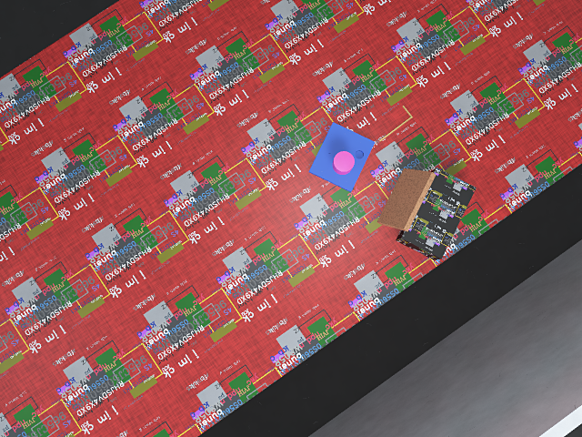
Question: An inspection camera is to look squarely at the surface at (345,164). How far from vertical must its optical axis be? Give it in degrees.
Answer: 0°

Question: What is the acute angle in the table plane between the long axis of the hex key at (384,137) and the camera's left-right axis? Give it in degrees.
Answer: 37°

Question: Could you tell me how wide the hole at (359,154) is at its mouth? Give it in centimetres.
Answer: 1.6 centimetres

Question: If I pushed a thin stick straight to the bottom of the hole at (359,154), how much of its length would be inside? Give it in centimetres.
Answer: 0.6 centimetres

